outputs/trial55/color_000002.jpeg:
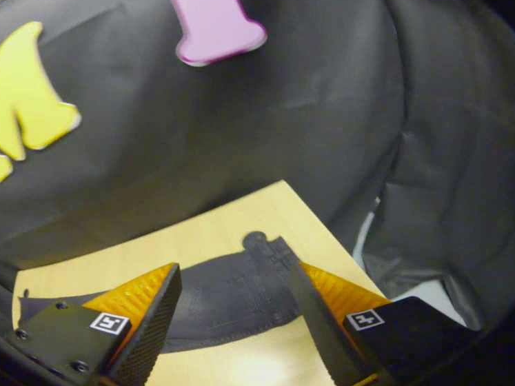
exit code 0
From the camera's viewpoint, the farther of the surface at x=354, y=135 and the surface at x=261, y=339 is the surface at x=354, y=135.
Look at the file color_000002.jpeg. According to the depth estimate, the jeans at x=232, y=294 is 326 mm from the camera.
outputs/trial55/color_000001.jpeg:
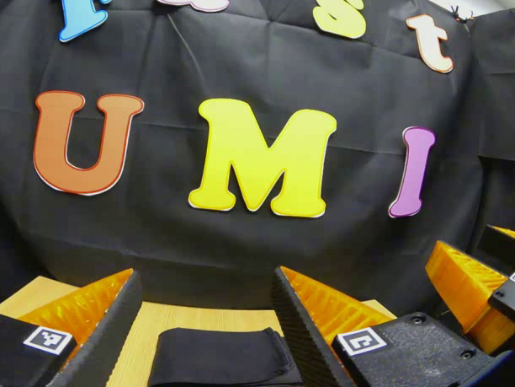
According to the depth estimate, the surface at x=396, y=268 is 725 mm from the camera.
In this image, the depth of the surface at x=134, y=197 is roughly 512 mm.
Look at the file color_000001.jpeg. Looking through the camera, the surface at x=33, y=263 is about 489 mm away.
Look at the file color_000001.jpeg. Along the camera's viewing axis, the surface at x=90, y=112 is 450 mm out.
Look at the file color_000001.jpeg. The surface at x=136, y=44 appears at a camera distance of 436 mm.
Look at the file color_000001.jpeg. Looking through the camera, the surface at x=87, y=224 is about 495 mm away.
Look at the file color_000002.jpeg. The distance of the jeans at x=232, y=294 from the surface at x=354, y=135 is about 461 mm.
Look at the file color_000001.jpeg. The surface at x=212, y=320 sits 598 mm from the camera.
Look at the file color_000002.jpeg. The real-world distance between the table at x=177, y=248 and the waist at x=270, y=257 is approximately 201 mm.
